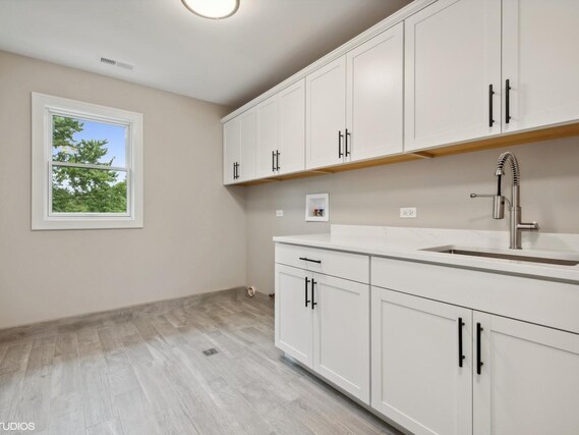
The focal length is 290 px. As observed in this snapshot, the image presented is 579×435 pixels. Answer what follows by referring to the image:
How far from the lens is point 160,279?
11.2 ft

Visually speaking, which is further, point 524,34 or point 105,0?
point 105,0

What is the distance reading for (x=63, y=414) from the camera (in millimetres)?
1646

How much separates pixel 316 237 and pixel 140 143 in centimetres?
238

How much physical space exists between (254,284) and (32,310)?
2380 millimetres

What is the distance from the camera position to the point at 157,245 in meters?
3.42

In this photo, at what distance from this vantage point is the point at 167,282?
3.48m

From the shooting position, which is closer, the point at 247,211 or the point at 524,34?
the point at 524,34

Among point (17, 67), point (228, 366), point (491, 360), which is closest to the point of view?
point (491, 360)

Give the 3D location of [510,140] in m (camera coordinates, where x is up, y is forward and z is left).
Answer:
(0.43, 1.66, -1.21)

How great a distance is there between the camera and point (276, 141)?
2.97 meters

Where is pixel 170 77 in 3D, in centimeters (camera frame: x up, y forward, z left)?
(153, 312, 131)

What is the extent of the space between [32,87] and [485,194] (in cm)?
392

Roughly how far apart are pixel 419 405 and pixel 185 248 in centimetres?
300

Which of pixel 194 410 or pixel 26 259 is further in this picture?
pixel 26 259

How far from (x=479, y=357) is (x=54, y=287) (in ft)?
11.4

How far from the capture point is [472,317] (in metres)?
1.25

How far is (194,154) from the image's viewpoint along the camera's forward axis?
12.1 feet

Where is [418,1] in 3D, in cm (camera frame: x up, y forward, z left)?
(128, 176, -76)

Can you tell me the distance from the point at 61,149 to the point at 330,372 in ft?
10.8

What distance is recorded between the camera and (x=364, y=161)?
2212mm

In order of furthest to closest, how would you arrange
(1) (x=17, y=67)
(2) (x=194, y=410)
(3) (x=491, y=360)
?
(1) (x=17, y=67)
(2) (x=194, y=410)
(3) (x=491, y=360)

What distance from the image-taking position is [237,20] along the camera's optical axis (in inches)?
87.1
